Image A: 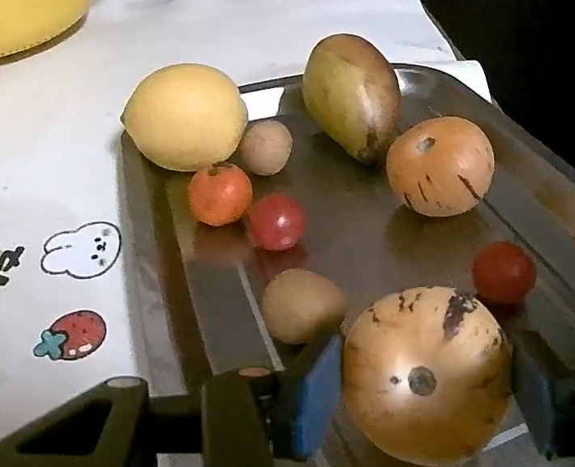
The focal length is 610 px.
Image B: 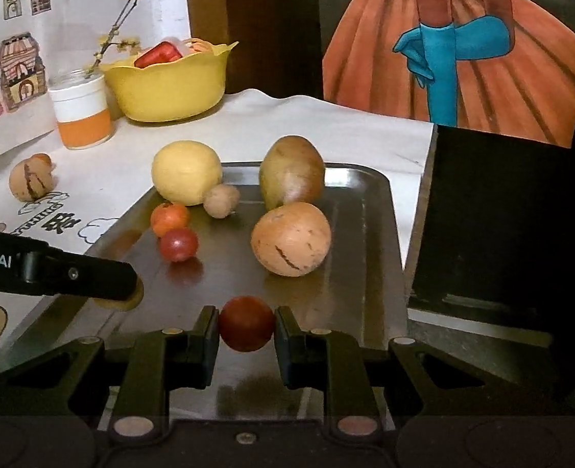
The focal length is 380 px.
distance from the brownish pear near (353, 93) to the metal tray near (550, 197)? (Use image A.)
0.111 m

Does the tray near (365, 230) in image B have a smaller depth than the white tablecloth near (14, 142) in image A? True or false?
True

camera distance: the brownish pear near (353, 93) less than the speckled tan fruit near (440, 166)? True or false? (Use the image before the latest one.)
False

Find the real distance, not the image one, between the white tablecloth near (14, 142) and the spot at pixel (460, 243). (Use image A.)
0.277 m

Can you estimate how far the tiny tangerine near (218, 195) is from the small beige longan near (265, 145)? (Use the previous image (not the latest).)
0.044 m

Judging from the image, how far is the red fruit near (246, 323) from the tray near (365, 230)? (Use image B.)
0.156 m

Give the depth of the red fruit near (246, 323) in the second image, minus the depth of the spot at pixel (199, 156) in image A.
-0.161 m

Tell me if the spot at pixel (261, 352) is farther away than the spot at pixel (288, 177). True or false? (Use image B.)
False

